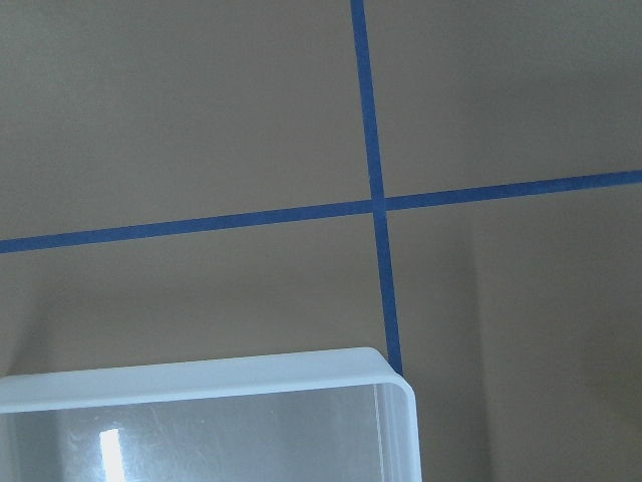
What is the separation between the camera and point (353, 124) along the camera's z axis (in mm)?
354

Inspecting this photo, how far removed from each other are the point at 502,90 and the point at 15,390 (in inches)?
15.80

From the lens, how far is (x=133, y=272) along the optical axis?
363 mm

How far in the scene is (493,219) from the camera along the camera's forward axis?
1.156ft

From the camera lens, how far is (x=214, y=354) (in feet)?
1.192

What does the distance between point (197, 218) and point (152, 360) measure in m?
0.117

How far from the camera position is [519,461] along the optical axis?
356 mm

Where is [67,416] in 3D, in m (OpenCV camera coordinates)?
(-0.200, 0.136, 0.366)

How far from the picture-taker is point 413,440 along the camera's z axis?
0.256 m

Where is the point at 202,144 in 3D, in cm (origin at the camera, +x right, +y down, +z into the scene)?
(-9.2, -7.7, 35.9)

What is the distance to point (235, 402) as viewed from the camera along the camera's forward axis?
36.1 centimetres

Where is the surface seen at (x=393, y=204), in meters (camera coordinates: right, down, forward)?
(0.055, -0.030, 0.355)

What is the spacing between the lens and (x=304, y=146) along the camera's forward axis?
356mm

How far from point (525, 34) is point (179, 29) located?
0.858ft

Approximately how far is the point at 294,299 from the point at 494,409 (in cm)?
17.4

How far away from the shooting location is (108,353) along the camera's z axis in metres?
0.366

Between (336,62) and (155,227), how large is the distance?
187 mm

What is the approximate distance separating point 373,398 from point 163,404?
164 mm
